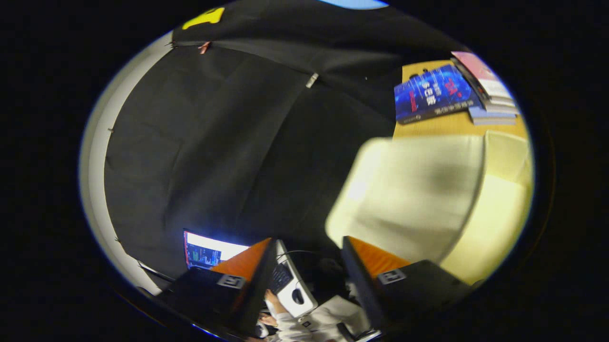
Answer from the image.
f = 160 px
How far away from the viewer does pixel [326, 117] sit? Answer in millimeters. 712 mm
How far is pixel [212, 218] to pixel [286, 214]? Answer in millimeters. 392 mm
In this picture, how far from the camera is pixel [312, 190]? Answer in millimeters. 773 mm
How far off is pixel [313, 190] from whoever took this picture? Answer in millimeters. 774 mm
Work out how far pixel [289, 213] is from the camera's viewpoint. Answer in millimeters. 765 mm
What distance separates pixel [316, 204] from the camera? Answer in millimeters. 795 mm
